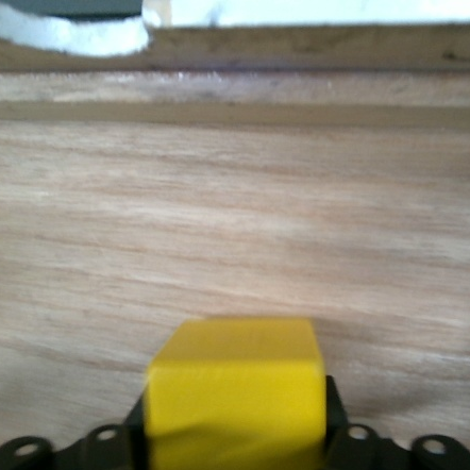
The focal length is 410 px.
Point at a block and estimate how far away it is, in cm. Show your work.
Position in the image: (238, 409)
Opposite edges: (144, 413), (325, 413)
Size in pixels = 325 - 144 = 181 px
Actual size ≈ 5.0 cm
Depth = focal length * actual size / size in pixels = 410 * 5.0 / 181 = 11.3 cm
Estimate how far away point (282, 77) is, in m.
0.113
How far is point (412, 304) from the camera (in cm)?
15.3
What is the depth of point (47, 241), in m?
0.170
